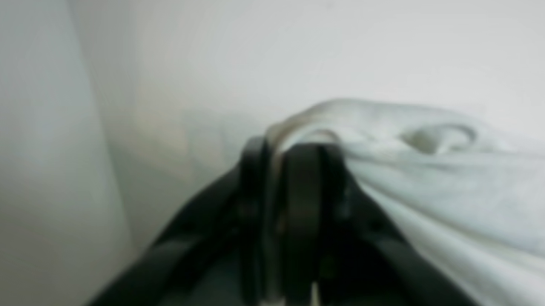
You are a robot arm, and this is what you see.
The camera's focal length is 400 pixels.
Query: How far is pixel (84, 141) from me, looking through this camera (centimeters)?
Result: 52.5
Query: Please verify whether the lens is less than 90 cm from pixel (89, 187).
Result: yes
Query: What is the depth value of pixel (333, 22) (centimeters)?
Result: 41.7
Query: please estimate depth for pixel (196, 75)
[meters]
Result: 0.496
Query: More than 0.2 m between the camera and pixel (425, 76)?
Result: yes
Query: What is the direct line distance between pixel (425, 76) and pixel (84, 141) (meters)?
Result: 0.415
